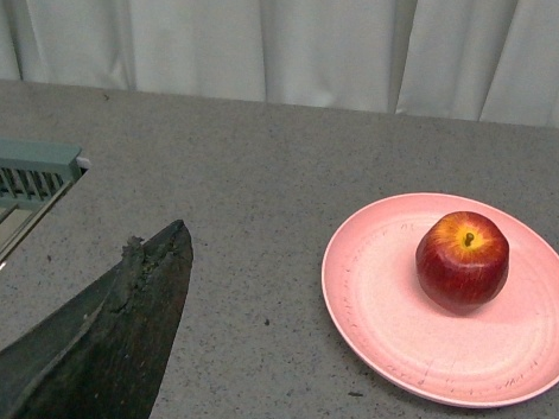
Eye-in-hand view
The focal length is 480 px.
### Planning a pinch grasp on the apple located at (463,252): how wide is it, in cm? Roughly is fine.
8 cm

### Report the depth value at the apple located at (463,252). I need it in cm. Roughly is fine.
39 cm

